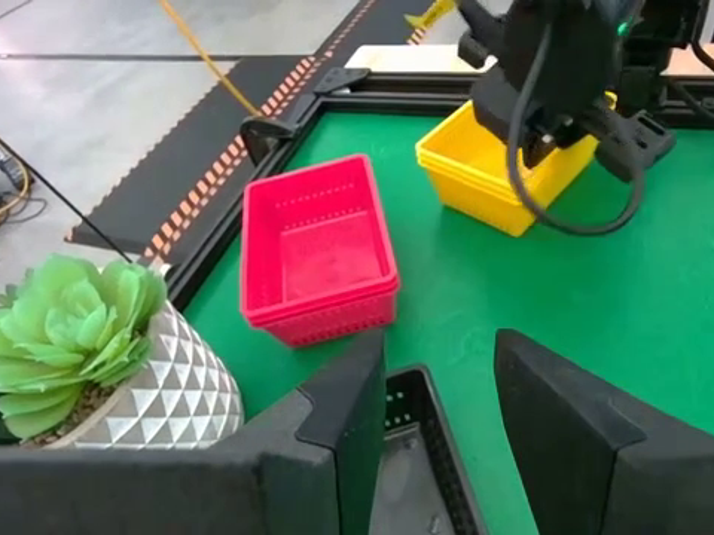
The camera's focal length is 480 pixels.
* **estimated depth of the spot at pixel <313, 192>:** 17.9 in
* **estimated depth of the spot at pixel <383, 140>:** 22.5 in
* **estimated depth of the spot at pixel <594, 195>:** 17.1 in
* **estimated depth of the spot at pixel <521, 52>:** 10.3 in
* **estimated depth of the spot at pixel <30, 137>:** 113.1 in
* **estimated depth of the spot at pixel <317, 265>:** 17.3 in
